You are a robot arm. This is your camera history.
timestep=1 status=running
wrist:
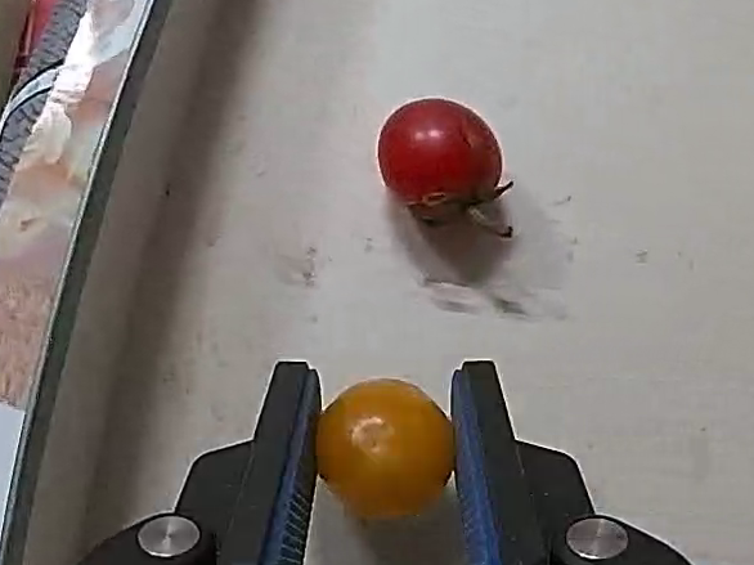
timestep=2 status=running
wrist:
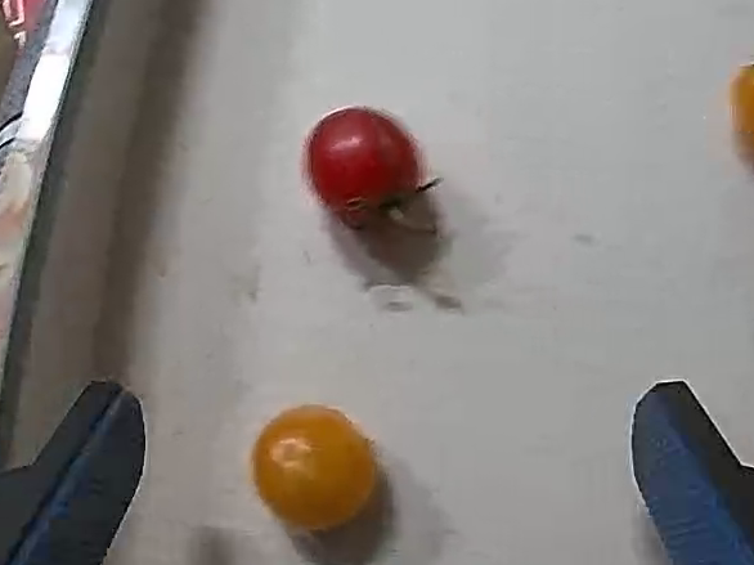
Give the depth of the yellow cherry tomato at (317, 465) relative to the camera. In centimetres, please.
About 12.2 centimeters.

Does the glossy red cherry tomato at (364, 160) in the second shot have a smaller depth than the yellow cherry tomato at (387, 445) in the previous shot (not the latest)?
No.

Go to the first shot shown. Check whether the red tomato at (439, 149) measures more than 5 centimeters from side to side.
No.

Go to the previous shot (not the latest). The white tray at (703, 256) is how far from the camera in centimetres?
About 15.2 centimeters.

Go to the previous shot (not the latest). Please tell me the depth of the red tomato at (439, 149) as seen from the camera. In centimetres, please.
About 13.8 centimeters.

